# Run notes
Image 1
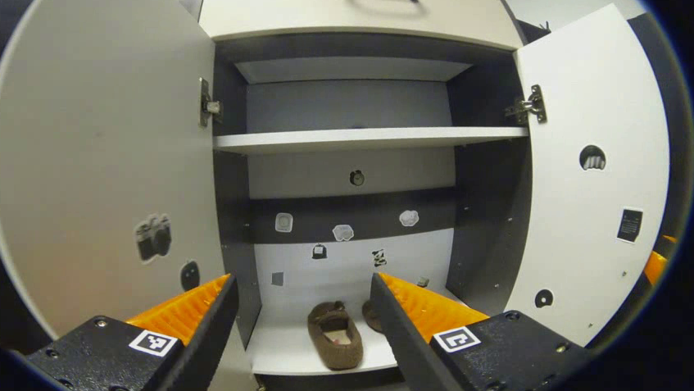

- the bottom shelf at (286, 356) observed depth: 16.8 inches
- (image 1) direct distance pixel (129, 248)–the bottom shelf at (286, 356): 17.5 inches
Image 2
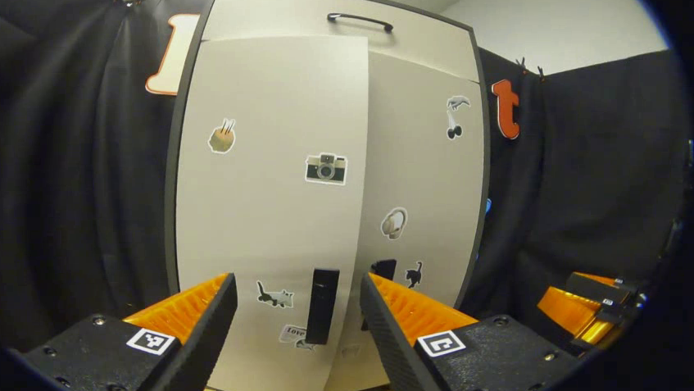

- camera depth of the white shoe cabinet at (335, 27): 13.8 inches
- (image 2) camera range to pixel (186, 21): 19.5 inches
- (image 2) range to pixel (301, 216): 10.8 inches
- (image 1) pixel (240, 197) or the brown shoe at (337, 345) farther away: Pixel (240, 197)
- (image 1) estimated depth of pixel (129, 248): 4.9 inches
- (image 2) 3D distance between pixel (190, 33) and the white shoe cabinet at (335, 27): 19.6 inches
